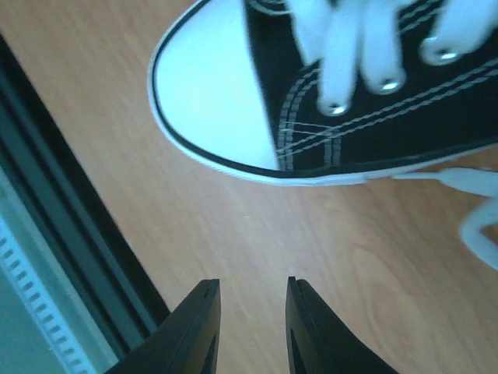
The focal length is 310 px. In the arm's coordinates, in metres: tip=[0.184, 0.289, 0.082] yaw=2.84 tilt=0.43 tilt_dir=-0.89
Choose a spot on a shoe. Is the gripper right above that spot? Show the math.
Shoe: pixel (284, 93)
Spot straight below the gripper: (301, 224)
Gap right in the image ≈ 0.002 m
Gap up in the image ≈ 0.062 m
Image right, in the arm's axes = (cos(yaw), sin(yaw)) = (cos(2.84), sin(2.84)) = (-0.955, 0.297)
Image up, in the arm's axes = (-sin(yaw), cos(yaw)) = (-0.297, -0.955)
Move = gap right × image right + gap up × image up = 0.002 × (-0.955, 0.297) + 0.062 × (-0.297, -0.955) = (-0.020, -0.059) m
Target = tip + move = (0.184, 0.289) + (-0.020, -0.059) = (0.164, 0.230) m
Length of the move = √((-0.020)² + (-0.059)²) = 0.062 m
Lined up (within 0.02 m)? 0.062 ≥ 0.02, so no
